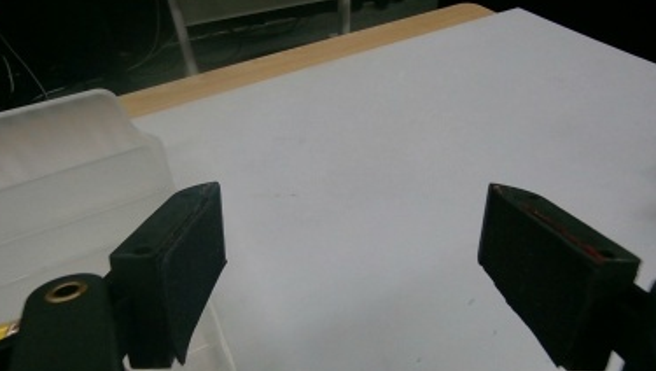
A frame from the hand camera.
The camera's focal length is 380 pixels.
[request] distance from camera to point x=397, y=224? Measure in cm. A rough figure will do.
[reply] Roughly 29 cm from the viewpoint.
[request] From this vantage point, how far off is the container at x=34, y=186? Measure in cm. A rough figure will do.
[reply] Roughly 24 cm from the viewpoint.
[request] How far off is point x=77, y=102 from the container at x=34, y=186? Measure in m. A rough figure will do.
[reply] It's about 0.06 m.
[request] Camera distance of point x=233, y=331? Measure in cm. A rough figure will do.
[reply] 23 cm.
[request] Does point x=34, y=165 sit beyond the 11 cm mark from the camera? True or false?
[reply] True.
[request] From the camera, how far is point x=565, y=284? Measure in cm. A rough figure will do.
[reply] Around 7 cm.
